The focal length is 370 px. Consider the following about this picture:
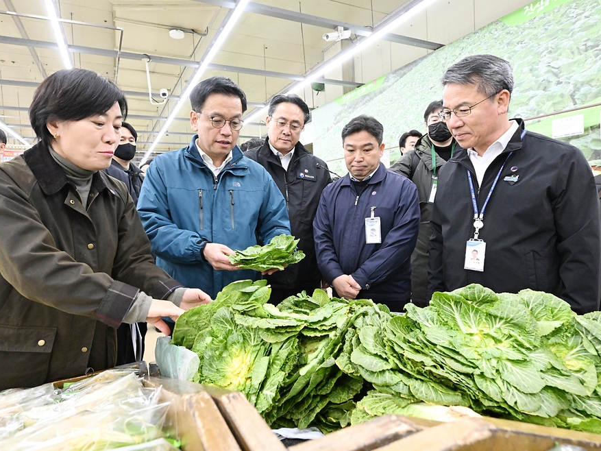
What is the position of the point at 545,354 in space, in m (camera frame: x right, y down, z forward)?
(0.60, 0.32, 0.90)

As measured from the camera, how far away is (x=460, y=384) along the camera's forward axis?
875 millimetres

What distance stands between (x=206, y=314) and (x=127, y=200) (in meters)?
0.69

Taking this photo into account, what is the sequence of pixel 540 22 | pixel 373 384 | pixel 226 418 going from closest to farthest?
pixel 226 418 → pixel 373 384 → pixel 540 22

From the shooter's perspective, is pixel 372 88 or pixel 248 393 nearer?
pixel 248 393

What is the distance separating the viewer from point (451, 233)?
1.98 metres

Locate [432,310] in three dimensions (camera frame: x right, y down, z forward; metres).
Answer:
(0.39, 0.25, 1.09)

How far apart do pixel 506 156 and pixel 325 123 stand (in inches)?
348

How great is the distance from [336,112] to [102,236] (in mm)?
9051

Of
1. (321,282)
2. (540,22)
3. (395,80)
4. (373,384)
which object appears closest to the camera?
(373,384)

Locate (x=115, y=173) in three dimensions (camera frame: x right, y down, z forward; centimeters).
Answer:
(-167, -47, 330)

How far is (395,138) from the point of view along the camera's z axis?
7705mm

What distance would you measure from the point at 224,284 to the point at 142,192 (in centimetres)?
69

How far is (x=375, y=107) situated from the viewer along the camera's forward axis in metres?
8.37

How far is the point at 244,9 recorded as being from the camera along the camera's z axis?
5353 millimetres

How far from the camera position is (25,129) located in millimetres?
16978

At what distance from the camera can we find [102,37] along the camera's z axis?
28.7 feet

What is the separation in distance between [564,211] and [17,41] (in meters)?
7.98

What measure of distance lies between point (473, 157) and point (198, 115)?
1.54 meters

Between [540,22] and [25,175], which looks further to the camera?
[540,22]

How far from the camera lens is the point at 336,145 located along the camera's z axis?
9714mm

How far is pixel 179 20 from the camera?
8.03 meters

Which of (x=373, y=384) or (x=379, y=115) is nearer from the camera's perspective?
(x=373, y=384)
